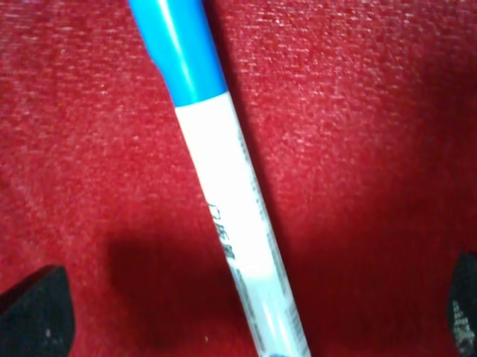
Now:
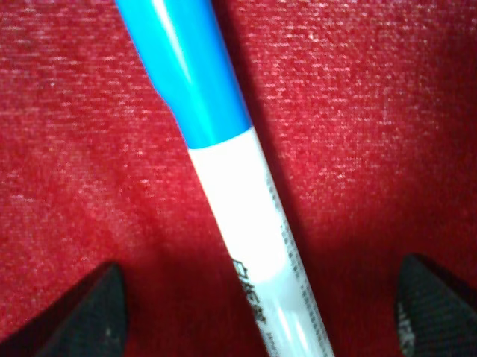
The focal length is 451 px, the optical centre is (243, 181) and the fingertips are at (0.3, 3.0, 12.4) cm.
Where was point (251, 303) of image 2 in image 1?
[223, 243]
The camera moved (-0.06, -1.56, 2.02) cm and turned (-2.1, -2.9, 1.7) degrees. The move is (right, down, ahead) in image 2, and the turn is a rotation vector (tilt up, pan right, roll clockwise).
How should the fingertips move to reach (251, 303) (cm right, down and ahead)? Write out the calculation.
Same point in image 1: (223, 243)
Lens distortion: small
Without the rotation = (223, 243) rotated by (2.1, 2.9, -1.7) degrees = (247, 226)
Parallax in y = 226 − 303 = -77 px
Pixels from centre = 226 − 181 = 45 px
Depth = (focal length × move down − pixels from centre × move ahead) / parallax = (451 × (-1.56) − 45 × 2.02) / (-77) = (-703.56 − 90.9) / (-77) = -794.46 / (-77) = 10.3 cm
Right of the camera = (x − centre x) × depth / focal length = (251 − 243) × 10.3 / 451 = 0.2 cm
Down from the camera = (y − centre y) × depth / focal length = (303 − 181) × 10.3 / 451 = 2.8 cm
Offset = (right, down, depth) − fingertips = (0.2, 2.8, 10.3) − (0.3, 3.0, 12.4) = (-0.1, -0.2, -2.1) cm
Would the fingertips close on that exact spot? maybe
